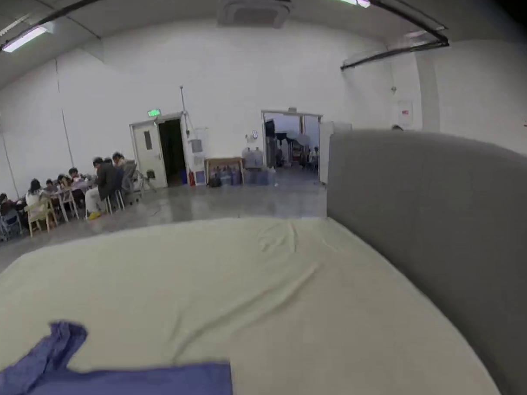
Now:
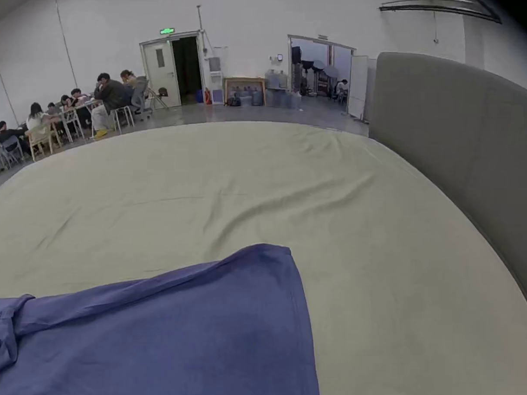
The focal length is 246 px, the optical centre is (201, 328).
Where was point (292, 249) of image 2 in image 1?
[233, 356]
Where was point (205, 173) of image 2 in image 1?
[176, 286]
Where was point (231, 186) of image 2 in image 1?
[194, 300]
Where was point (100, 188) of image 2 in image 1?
[94, 296]
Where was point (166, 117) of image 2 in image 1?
[154, 199]
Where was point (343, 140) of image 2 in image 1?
[300, 229]
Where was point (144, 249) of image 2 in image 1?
[127, 360]
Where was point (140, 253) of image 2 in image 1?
[125, 362]
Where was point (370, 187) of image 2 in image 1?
[313, 280]
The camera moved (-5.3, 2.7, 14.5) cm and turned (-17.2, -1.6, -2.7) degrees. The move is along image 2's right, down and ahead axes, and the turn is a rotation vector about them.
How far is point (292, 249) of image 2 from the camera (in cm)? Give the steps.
Same point in image 1: (233, 356)
Lens distortion: too large to triangulate
Depth: about 32.3 cm
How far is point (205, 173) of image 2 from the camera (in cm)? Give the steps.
Same point in image 1: (176, 286)
Lens distortion: too large to triangulate
Depth: about 49.3 cm
